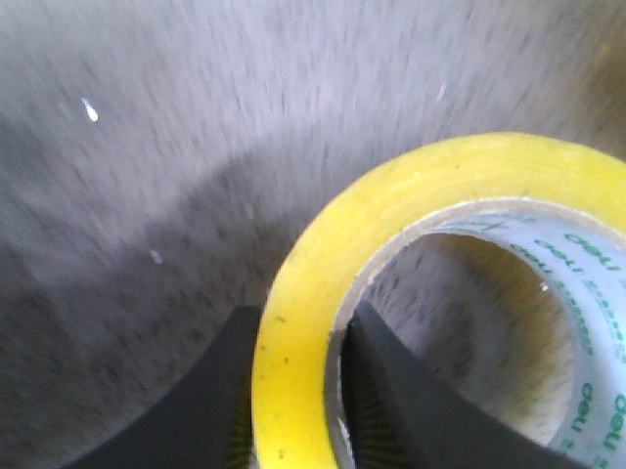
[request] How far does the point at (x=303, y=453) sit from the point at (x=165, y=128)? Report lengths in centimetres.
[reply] The real-world distance between the point at (x=165, y=128) and the point at (x=303, y=453) is approximately 13.7 cm.
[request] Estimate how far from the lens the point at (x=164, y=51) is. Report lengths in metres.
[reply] The distance between the lens and the point at (x=164, y=51) is 0.192 m.
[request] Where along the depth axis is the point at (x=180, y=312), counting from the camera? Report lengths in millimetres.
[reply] The point at (x=180, y=312) has a depth from the camera of 177 mm.
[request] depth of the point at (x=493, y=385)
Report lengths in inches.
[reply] The z-distance from the camera to the point at (x=493, y=385) is 6.7 in.
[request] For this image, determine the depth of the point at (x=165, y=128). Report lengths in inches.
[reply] The estimated depth of the point at (x=165, y=128) from the camera is 7.4 in.
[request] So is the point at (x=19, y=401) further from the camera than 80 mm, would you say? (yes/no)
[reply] Yes
